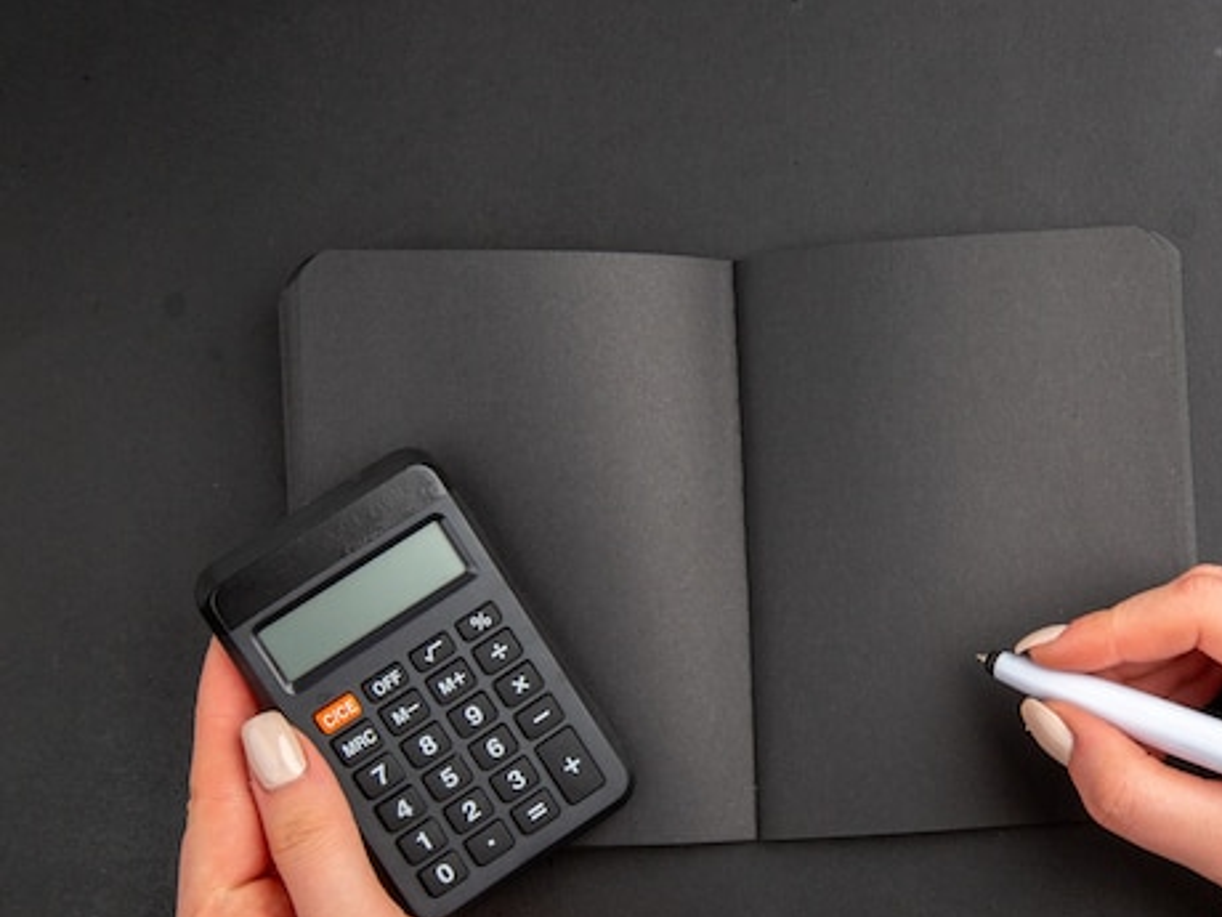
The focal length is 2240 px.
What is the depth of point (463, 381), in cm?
54.9
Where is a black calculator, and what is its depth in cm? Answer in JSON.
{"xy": [415, 681], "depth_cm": 53.7}
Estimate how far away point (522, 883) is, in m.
0.550
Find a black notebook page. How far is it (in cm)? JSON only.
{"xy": [947, 506], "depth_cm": 55.1}
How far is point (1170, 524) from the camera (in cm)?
55.2
